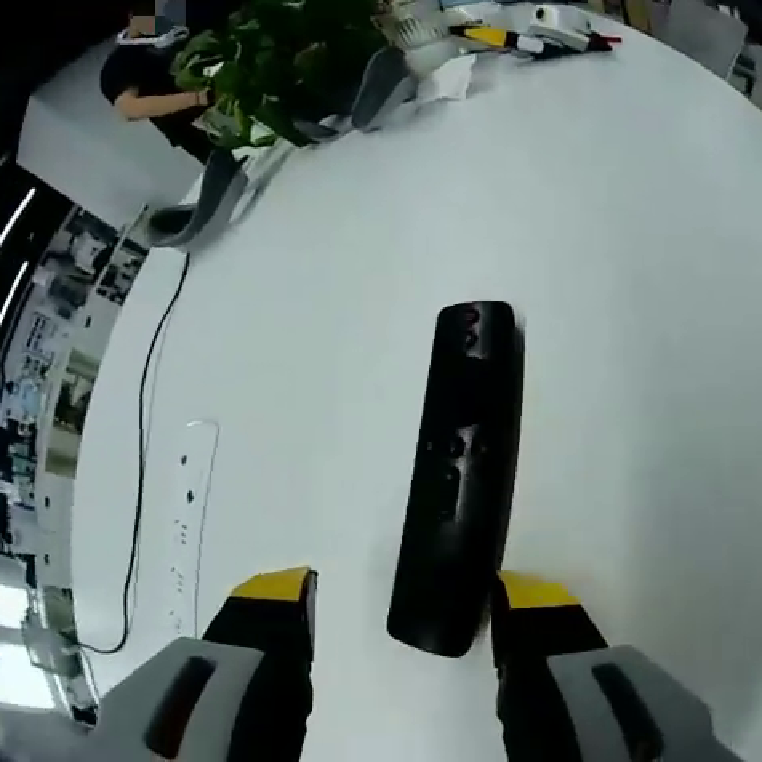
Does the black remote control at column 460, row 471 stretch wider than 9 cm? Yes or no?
No.
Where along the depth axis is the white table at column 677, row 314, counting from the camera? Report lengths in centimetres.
Around 11.8 cm.
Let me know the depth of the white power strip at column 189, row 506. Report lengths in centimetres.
Around 22.3 cm.
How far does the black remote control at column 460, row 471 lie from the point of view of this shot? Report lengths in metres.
Around 0.127 m.
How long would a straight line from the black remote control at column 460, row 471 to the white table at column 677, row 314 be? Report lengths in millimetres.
Around 129 mm.
